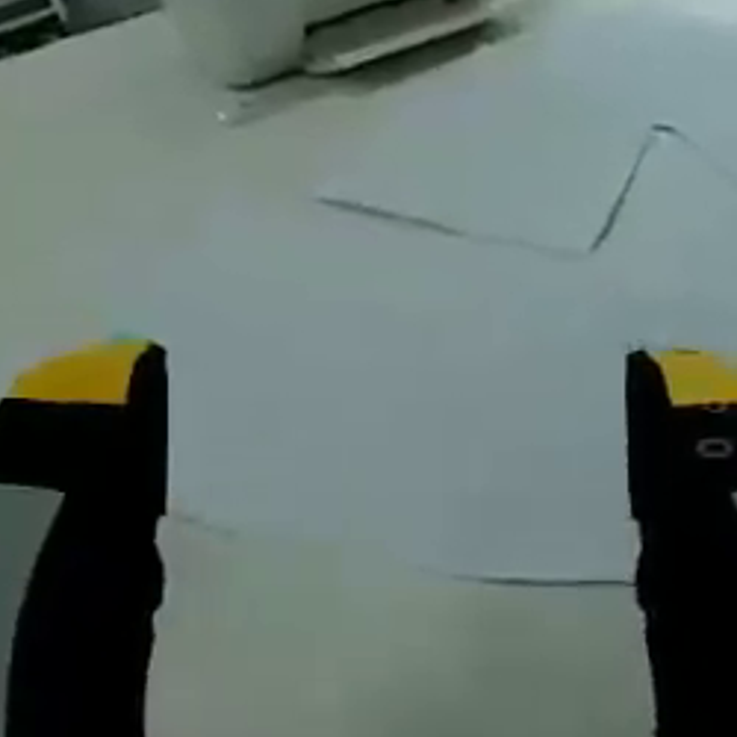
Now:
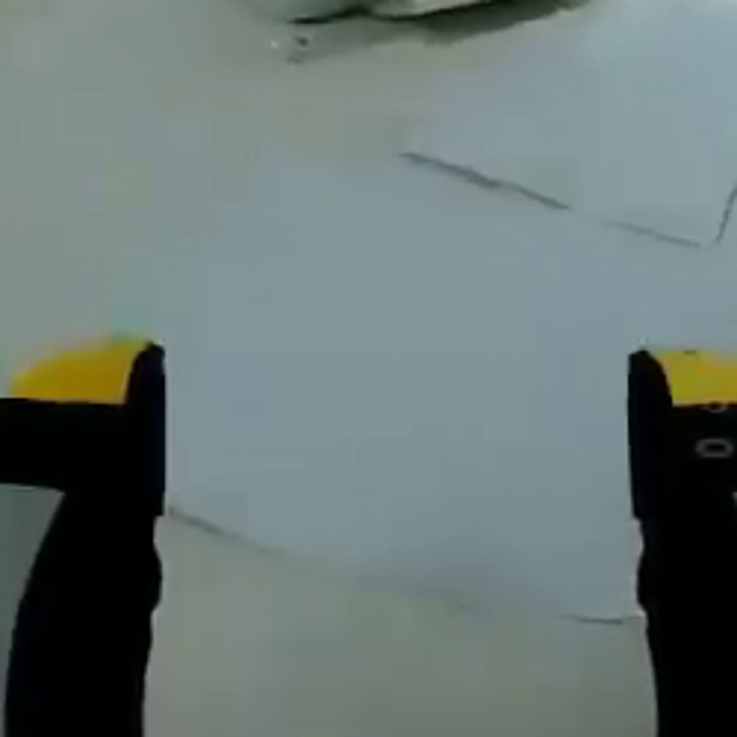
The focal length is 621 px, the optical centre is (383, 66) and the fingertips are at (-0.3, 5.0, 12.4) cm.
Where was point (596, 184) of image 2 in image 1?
[491, 208]
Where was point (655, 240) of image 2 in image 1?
[536, 253]
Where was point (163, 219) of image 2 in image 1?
[125, 271]
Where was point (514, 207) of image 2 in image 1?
[418, 240]
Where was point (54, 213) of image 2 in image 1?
[38, 273]
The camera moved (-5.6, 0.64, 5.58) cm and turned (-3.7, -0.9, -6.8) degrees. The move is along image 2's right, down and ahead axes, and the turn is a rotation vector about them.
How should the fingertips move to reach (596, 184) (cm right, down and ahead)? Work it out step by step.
Same point in image 1: (491, 208)
Lens distortion: too large to triangulate
Depth ≈ 33.4 cm
Right of the camera ≈ 12.2 cm
Down from the camera ≈ 6.7 cm
Offset = (right, down, depth) - fingertips = (12.2, 6.7, 33.4) - (-0.3, 5.0, 12.4) = (12.5, 1.7, 21.0) cm
If I closed now, would that point be between the fingertips? no
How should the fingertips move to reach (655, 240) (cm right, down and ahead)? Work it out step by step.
Same point in image 1: (536, 253)
Lens distortion: too large to triangulate
Depth ≈ 28.5 cm
Right of the camera ≈ 13.9 cm
Down from the camera ≈ 8.8 cm
Offset = (right, down, depth) - fingertips = (13.9, 8.8, 28.5) - (-0.3, 5.0, 12.4) = (14.2, 3.8, 16.1) cm
If I closed now, would that point be between the fingertips? no
